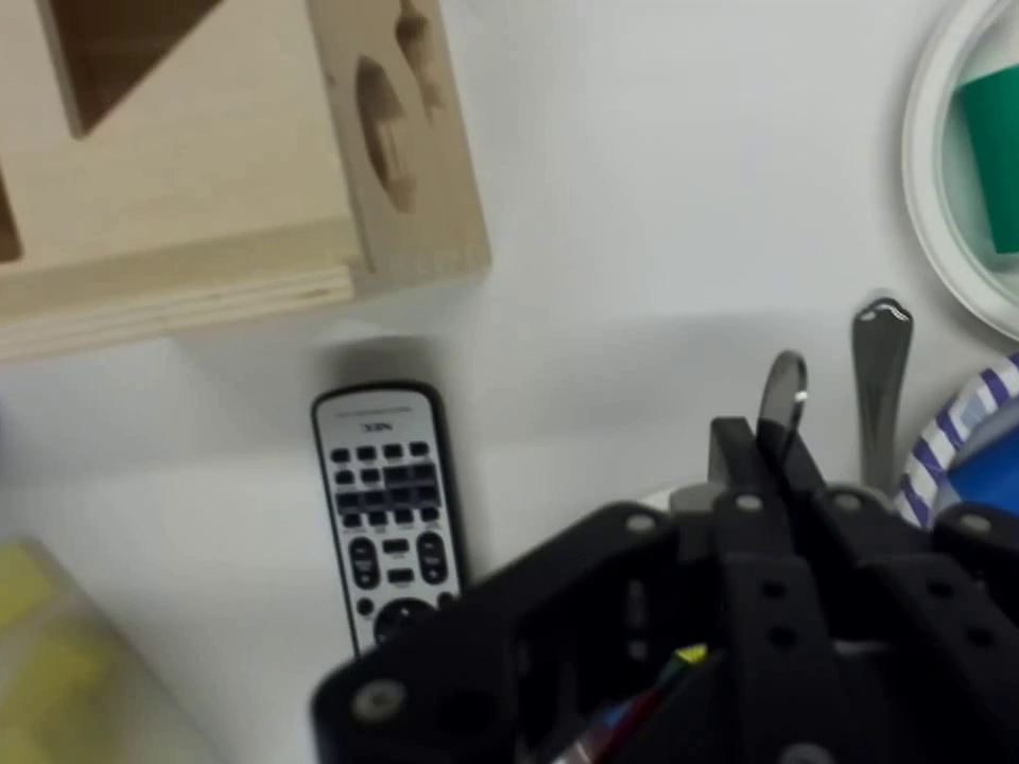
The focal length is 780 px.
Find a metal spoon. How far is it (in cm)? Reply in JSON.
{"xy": [883, 322], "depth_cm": 29.8}
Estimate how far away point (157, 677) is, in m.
0.345
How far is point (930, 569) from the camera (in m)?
0.102
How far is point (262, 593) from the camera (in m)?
0.334
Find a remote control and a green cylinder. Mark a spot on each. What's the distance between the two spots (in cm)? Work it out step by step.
Remote control: at (378, 420), depth ≈ 29.2 cm
Green cylinder: at (1011, 107), depth ≈ 25.8 cm
Offset in the image plane ≈ 24.4 cm
Depth offset = 29.2 − 25.8 = 3.4 cm
Total distance = √(offset in the image plane² + depth offset²) = √(24.4² + 3.4²) = 24.6 cm
